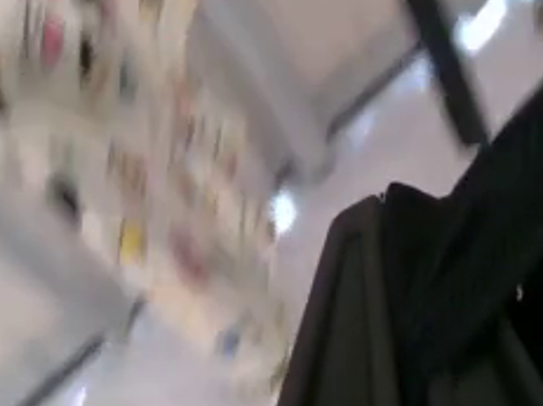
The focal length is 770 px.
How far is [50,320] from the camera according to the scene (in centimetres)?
151.4

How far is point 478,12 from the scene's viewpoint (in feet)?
5.625

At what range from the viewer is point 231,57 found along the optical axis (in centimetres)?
142.3

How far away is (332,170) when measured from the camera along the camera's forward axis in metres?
1.612

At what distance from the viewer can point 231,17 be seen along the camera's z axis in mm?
1376

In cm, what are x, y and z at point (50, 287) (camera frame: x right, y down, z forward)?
(-40.6, 15.9, 143.8)

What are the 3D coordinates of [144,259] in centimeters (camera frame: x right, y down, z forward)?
(-7.3, 3.3, 44.9)

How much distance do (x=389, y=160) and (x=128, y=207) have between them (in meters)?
1.155

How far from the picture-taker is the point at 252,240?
2.094 feet

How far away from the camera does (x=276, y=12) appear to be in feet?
4.878

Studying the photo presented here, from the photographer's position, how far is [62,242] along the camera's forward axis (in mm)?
1465

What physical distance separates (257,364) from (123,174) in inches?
6.10

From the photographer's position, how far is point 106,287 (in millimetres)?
1529

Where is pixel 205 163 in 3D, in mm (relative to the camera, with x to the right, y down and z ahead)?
(-53, -32, 646)
